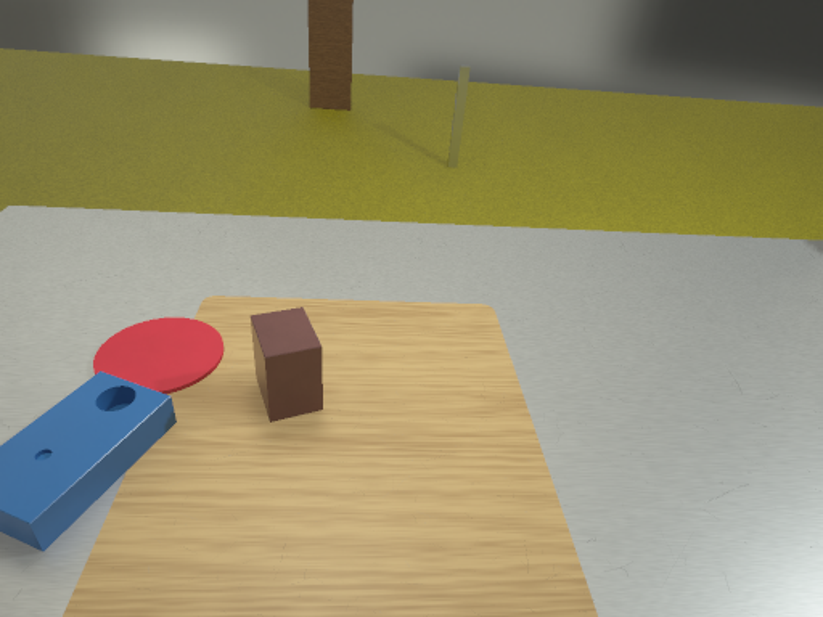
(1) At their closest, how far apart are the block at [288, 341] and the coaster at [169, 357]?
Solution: 3.7 cm
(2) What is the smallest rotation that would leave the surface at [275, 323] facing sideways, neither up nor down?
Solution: 90 degrees
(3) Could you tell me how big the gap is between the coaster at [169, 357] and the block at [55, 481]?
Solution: 0.6 cm
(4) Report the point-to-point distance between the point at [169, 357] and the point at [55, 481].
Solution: 14.8 cm
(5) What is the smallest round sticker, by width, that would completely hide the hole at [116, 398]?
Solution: 2.6 cm
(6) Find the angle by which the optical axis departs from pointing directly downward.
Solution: 56 degrees
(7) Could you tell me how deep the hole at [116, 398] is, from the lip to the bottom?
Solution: 1.8 cm
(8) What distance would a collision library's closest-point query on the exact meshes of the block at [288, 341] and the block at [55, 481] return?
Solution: 6.4 cm
